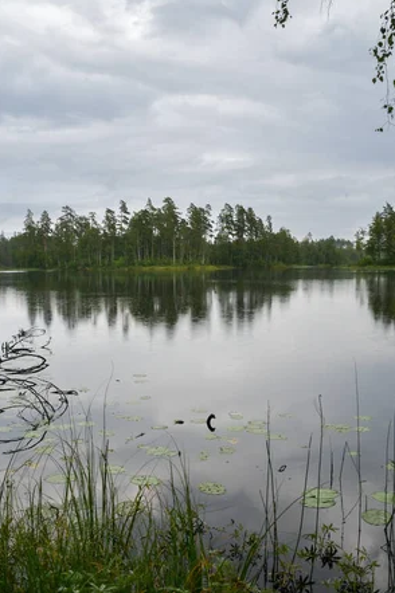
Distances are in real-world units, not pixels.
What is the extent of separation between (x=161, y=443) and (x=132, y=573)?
481cm

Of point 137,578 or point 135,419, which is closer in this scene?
point 137,578

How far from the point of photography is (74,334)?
19.1 metres

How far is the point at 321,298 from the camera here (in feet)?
119

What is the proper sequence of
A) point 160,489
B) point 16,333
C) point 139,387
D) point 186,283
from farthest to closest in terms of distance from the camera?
point 186,283 > point 16,333 > point 139,387 > point 160,489

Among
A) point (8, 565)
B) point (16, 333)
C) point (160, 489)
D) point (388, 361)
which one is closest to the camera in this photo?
point (8, 565)

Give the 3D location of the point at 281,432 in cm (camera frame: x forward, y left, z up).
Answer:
(800, -132, -216)

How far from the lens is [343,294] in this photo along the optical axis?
131ft

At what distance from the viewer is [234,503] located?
5.46m

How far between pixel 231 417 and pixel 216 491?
314cm

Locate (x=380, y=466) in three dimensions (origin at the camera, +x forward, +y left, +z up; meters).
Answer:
(6.53, -2.35, -2.19)

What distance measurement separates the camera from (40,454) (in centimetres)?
656

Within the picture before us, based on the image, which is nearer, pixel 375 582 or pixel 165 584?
pixel 165 584

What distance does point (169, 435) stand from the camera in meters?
7.79

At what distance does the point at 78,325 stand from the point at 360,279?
50559mm

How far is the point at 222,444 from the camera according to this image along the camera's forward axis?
24.3 feet

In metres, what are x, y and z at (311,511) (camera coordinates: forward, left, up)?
(5.24, -1.18, -2.25)

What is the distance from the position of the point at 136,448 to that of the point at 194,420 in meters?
1.71

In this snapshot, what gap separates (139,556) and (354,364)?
36.2 ft

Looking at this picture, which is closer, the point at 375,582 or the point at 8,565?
the point at 8,565

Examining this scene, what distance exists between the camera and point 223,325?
21724 mm

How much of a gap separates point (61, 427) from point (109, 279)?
62202 millimetres

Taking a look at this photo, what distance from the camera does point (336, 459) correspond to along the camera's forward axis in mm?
6879
